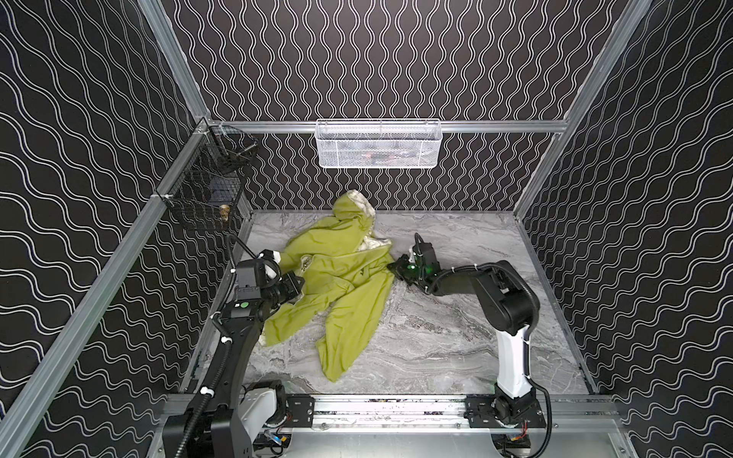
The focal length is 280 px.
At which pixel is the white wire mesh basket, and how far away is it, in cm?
(413, 147), 96.0 cm
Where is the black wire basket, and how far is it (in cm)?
(204, 187), 94.9 cm
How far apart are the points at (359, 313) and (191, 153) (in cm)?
69.1
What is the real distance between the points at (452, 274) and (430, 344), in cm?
27.0
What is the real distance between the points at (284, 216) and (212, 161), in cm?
33.0
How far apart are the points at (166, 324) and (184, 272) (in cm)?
15.7
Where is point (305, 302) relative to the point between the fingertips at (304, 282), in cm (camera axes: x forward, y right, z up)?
9.4, -1.7, -8.0
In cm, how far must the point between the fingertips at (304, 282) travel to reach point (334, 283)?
13.5
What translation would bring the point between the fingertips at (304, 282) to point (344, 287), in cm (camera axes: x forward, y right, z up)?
11.0, 10.6, -3.4
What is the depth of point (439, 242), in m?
1.12
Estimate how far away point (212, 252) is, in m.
1.00
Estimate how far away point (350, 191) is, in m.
1.17
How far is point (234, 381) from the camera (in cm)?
46.1
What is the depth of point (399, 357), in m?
0.85
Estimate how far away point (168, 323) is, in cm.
77.7
